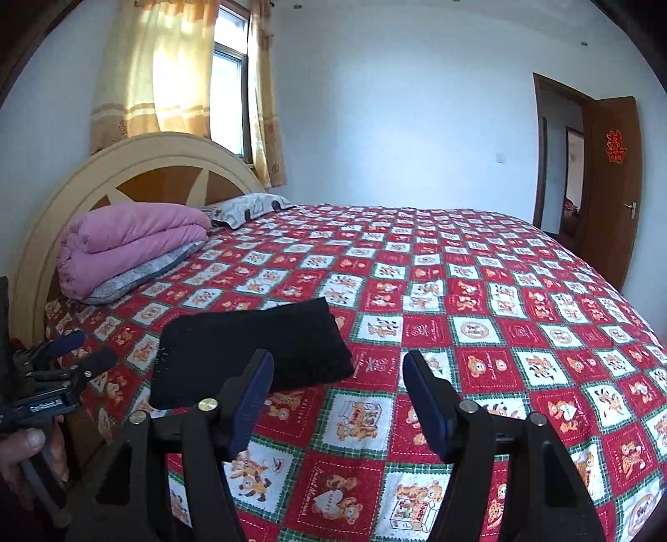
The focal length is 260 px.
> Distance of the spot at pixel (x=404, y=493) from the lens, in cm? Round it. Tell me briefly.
The spot at pixel (x=404, y=493) lies at roughly 18 centimetres from the camera.
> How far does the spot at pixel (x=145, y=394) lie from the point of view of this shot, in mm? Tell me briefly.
From where the picture was taken, the spot at pixel (x=145, y=394) is about 282 millimetres away.
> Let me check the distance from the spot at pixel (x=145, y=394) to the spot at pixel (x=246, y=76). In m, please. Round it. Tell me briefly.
Going straight from the spot at pixel (x=145, y=394) to the spot at pixel (x=246, y=76) covers 2.16 metres.
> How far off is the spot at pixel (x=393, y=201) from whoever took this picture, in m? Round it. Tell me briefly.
In this image, the depth of the spot at pixel (x=393, y=201) is roughly 2.28 metres.
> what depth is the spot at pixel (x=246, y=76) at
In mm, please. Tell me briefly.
The distance from the camera to the spot at pixel (x=246, y=76) is 1397 millimetres.
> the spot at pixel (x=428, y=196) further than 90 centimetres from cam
Yes.
